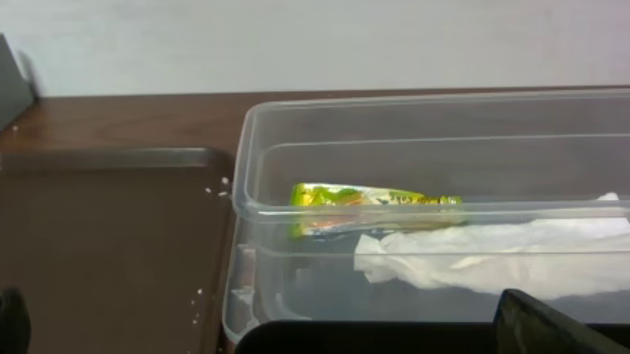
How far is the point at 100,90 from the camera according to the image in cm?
60.3

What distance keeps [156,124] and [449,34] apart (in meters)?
0.37

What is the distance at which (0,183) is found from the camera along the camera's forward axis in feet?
1.38

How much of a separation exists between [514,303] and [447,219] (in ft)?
0.58

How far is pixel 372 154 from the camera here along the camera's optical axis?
0.36 metres

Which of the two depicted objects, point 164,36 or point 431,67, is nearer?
point 164,36

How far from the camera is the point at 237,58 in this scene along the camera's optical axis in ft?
1.94

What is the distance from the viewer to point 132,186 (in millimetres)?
421

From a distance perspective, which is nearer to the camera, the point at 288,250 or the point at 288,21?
the point at 288,250

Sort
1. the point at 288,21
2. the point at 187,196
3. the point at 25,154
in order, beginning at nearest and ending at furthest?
the point at 187,196 < the point at 25,154 < the point at 288,21

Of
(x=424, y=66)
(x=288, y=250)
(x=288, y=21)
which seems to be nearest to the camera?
(x=288, y=250)

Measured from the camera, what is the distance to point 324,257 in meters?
0.28

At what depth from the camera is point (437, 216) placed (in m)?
0.26

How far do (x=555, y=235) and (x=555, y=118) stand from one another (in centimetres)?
10.2

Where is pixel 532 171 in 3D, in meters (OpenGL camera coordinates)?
(0.169, 0.005, -0.395)

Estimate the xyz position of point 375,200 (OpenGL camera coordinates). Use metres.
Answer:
(0.043, -0.017, -0.361)

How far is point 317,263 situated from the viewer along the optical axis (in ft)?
0.94

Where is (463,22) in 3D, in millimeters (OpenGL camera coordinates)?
(175, 185, -580)

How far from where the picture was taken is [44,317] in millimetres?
293

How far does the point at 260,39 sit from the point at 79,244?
1.115 ft

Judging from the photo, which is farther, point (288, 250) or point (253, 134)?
point (253, 134)

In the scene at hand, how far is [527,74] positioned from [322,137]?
1.266 feet

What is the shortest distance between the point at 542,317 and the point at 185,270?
0.923ft
